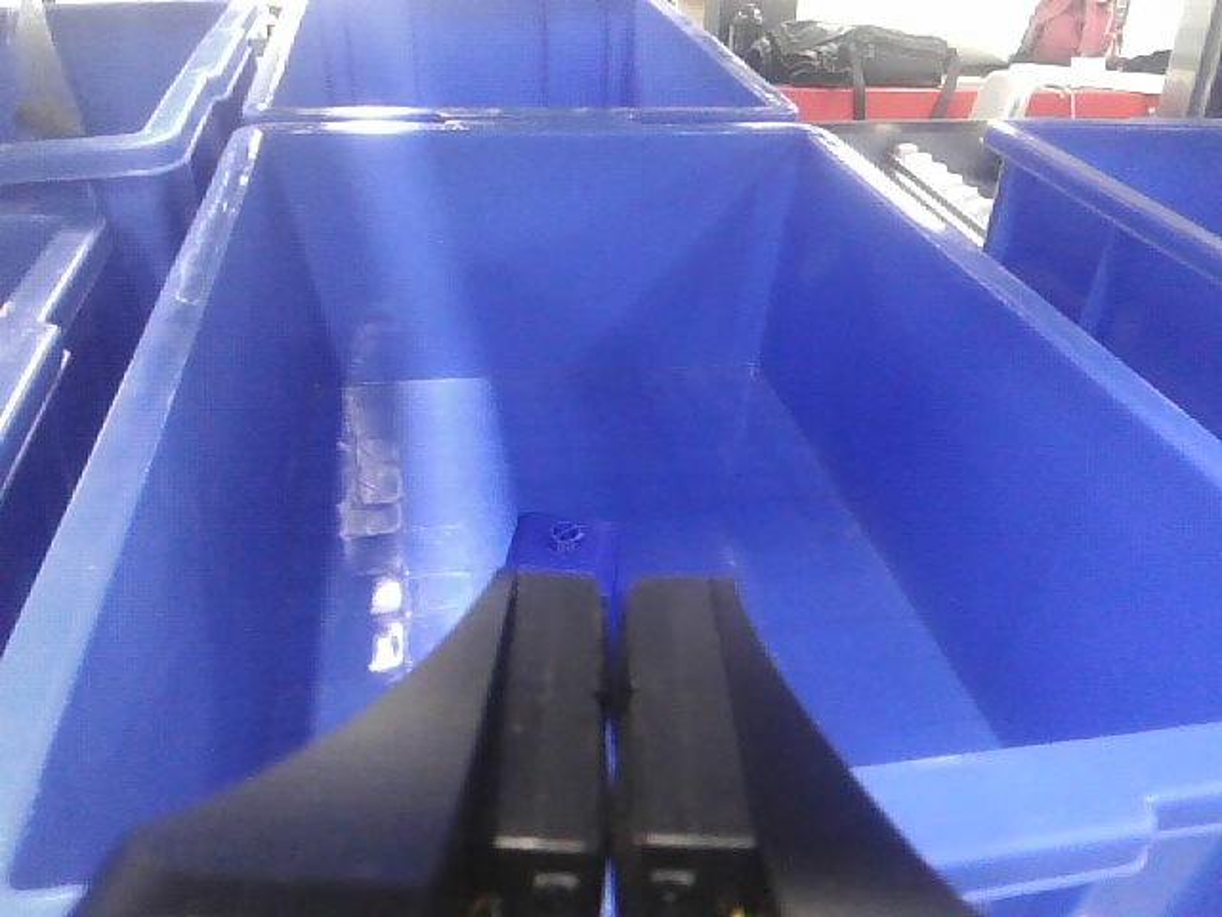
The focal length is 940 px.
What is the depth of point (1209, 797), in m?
0.206
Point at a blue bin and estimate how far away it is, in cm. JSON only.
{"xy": [346, 58], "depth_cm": 92.0}
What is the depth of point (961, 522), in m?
0.423
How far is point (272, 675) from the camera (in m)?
0.405
